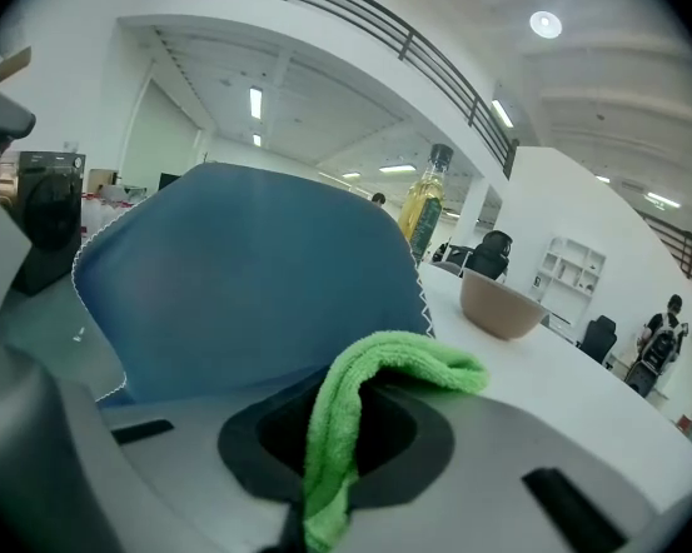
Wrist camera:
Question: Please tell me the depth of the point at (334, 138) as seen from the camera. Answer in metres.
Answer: 3.754 m

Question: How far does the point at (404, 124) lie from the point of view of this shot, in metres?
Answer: 2.322 m

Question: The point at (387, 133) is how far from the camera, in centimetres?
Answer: 269.2 cm

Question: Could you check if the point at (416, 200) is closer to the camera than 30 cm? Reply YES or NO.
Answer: YES

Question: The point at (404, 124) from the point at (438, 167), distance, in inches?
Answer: 121.4 in

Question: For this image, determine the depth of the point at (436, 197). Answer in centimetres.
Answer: 23.7 cm

